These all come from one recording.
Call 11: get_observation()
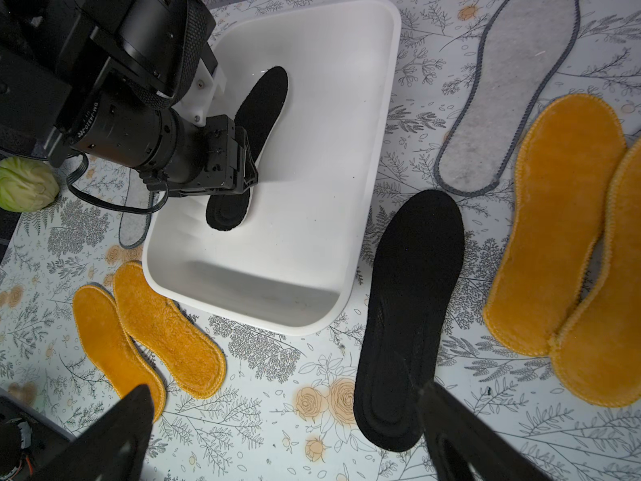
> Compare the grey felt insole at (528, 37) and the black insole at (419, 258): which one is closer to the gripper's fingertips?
The black insole
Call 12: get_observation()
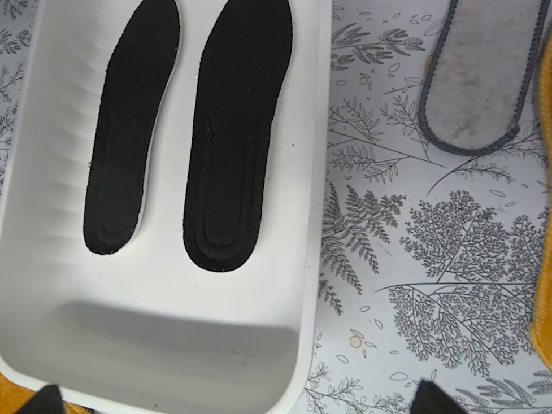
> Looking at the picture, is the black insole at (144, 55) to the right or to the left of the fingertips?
Left
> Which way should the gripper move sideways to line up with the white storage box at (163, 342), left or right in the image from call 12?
Left
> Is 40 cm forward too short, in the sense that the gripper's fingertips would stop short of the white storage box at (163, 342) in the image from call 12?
No
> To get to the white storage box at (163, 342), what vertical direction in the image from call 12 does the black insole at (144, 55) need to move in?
Down
